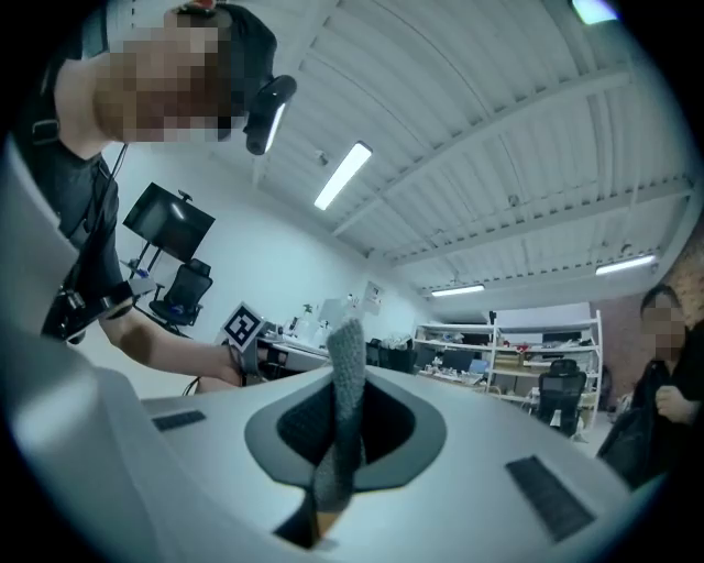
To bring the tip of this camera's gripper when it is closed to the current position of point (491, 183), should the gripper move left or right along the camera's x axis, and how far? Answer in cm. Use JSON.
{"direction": "right", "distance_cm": 162.0}

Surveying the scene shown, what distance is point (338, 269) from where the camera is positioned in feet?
10.103

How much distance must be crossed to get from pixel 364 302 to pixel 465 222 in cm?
223.1

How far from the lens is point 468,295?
3.455 meters

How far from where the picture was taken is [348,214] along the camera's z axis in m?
2.776

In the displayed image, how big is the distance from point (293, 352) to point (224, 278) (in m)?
2.521

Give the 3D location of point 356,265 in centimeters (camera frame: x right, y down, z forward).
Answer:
(11.8, -29.7, 332.1)

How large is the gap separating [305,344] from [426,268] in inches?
110.67

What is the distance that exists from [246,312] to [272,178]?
3.012 meters

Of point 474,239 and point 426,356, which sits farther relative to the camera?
point 426,356

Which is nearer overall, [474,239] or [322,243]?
[474,239]

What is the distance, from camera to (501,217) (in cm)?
171.7

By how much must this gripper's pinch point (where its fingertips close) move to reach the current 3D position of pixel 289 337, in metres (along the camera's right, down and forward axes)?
(-0.682, 0.587, 1.650)

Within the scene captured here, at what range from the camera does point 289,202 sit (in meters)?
2.750

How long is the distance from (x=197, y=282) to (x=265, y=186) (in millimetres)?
1938

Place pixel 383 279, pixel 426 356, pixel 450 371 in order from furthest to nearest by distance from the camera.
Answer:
1. pixel 383 279
2. pixel 426 356
3. pixel 450 371

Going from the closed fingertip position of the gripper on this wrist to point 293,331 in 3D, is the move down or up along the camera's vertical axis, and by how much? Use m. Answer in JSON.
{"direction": "down", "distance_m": 0.572}

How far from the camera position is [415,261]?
10.133 feet

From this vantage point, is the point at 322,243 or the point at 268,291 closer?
the point at 268,291

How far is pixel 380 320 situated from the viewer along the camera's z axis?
3.335 metres

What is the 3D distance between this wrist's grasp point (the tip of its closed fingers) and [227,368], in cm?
26.1

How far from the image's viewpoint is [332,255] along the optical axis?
3.073m

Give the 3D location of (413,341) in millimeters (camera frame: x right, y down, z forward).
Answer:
(753, 744, 1883)

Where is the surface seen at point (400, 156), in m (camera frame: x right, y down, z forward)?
(0.573, -1.423, 1.609)

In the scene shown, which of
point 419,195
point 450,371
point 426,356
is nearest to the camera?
point 419,195

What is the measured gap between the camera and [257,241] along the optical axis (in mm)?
2406

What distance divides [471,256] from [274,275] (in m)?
3.408
